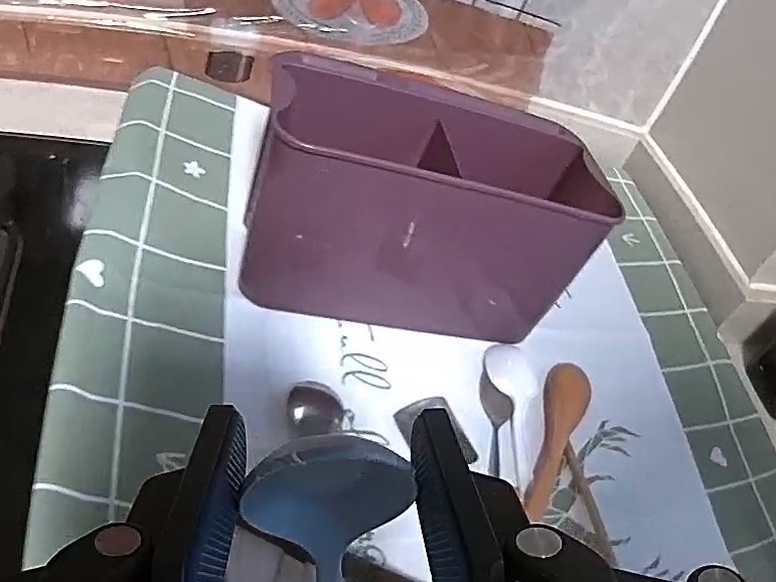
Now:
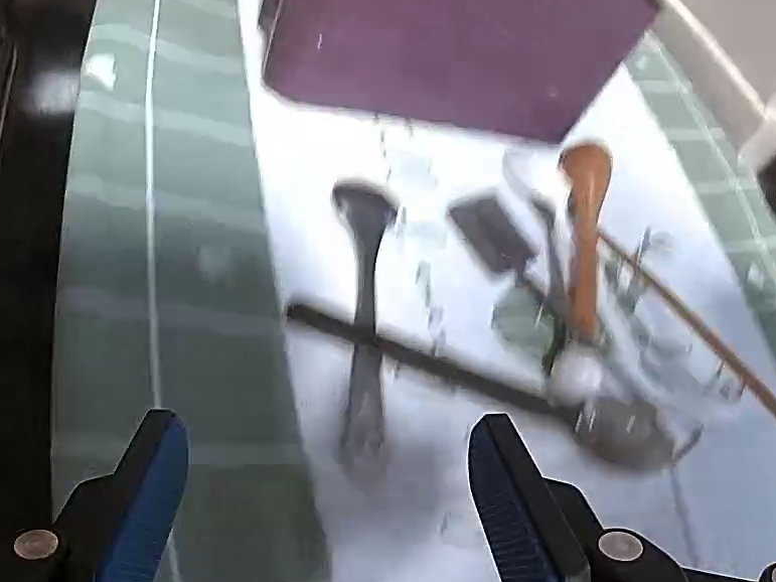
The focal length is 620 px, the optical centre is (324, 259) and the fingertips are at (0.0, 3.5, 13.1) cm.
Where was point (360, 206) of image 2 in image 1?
[313, 408]
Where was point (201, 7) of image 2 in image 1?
[191, 202]
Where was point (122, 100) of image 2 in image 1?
[107, 299]
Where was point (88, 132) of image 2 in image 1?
[74, 327]
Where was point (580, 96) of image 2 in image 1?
[540, 302]
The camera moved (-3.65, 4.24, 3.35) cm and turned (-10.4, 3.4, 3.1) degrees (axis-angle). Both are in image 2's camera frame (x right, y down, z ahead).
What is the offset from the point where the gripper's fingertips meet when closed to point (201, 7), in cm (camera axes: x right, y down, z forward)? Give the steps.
In image 1: (191, 202)
Lens distortion: too large to triangulate
Depth ≈ 30.8 cm
Right of the camera ≈ -6.6 cm
Down from the camera ≈ -13.5 cm
From the fingertips = (right, down, depth) − fingertips = (-6.6, -13.5, 30.8) − (0.0, 3.5, 13.1) = (-6.6, -17.0, 17.7) cm
Is that point where the fingertips would close? no
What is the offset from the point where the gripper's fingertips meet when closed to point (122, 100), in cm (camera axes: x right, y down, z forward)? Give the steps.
In image 1: (107, 299)
Lens distortion: too large to triangulate
Depth ≈ 24.6 cm
Right of the camera ≈ -8.5 cm
Down from the camera ≈ -6.7 cm
From the fingertips = (right, down, depth) − fingertips = (-8.5, -6.7, 24.6) − (0.0, 3.5, 13.1) = (-8.5, -10.2, 11.5) cm
Is that point where the fingertips would close? no
